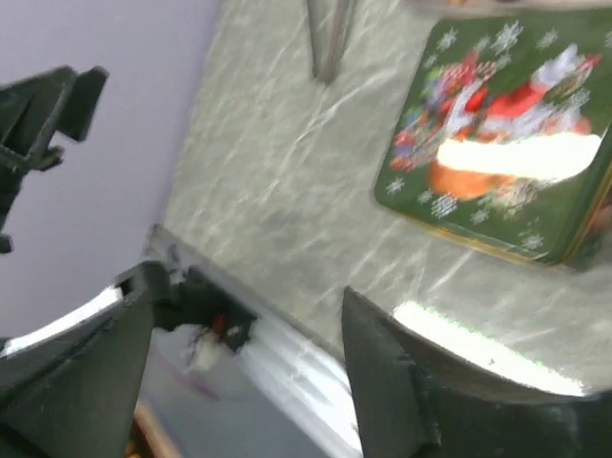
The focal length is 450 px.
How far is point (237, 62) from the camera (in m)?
0.756
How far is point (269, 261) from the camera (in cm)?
61.5
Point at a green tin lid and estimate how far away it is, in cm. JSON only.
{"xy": [500, 159], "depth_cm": 32.0}
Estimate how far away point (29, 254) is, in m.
0.800
